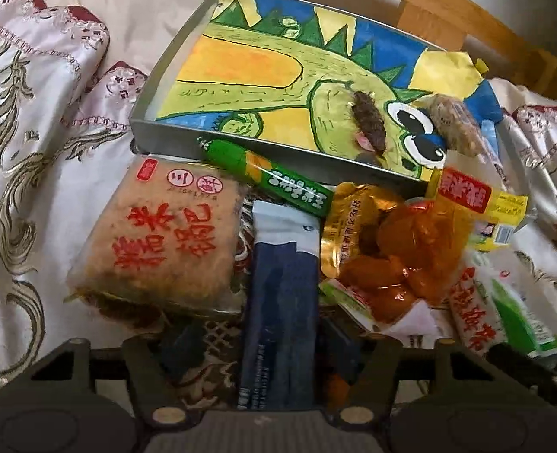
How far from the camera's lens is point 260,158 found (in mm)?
198

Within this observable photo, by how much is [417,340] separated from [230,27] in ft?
1.183

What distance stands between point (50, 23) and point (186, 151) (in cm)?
20.6

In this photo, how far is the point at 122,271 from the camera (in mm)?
134

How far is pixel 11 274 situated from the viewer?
0.423ft

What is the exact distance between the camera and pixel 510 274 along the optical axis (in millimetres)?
222

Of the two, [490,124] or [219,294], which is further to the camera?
[490,124]

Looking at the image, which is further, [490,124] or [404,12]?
[404,12]

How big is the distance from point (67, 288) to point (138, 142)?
12.3cm

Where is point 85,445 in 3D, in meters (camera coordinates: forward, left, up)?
(0.041, 0.036, -0.041)

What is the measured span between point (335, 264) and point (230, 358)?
9.0 cm

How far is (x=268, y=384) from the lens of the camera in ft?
0.420

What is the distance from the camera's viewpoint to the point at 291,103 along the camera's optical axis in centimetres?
27.3

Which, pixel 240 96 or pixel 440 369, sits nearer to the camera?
pixel 440 369

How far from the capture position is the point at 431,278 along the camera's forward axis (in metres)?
0.167

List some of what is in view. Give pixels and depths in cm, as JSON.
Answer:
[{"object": "dark blue pouch", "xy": [282, 290], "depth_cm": 16.3}, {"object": "orange bag", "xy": [399, 256], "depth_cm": 17.2}, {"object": "green stick", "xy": [274, 177], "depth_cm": 19.7}, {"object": "flat rice-cake packet", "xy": [170, 239], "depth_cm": 15.3}]

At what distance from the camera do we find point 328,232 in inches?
7.86

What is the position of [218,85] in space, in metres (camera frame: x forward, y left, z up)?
(0.270, 0.054, 0.130)
